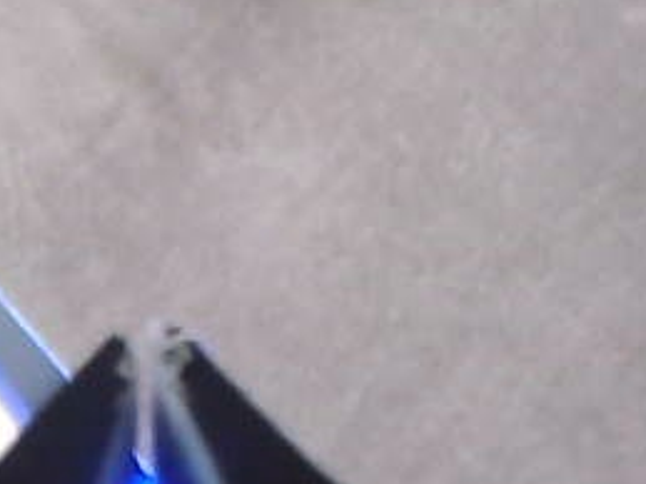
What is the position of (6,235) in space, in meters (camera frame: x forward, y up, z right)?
(0.437, 0.002, -0.125)

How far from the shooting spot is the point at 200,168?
42.0cm

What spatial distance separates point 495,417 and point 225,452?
28.4cm

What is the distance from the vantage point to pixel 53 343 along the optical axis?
16.60 inches

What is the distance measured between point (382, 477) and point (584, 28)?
0.164m

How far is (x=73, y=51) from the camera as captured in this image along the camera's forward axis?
446mm

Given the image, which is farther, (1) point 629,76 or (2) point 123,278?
(2) point 123,278

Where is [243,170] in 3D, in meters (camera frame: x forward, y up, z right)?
(0.416, 0.026, -0.029)

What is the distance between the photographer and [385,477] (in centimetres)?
38.1

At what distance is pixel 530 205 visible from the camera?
0.385 meters

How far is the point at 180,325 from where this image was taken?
1.346ft

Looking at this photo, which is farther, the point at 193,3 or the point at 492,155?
the point at 193,3

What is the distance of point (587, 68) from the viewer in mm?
389

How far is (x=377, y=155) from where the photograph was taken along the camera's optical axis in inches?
15.85

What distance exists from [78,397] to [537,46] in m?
0.313

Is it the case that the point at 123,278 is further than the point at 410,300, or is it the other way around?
the point at 123,278

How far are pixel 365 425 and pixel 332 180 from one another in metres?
0.085

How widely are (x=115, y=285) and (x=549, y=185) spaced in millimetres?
159

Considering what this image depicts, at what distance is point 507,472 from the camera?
37.1 centimetres

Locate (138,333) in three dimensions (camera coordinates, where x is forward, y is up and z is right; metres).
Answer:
(0.414, -0.034, -0.068)

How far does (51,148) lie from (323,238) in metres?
0.120
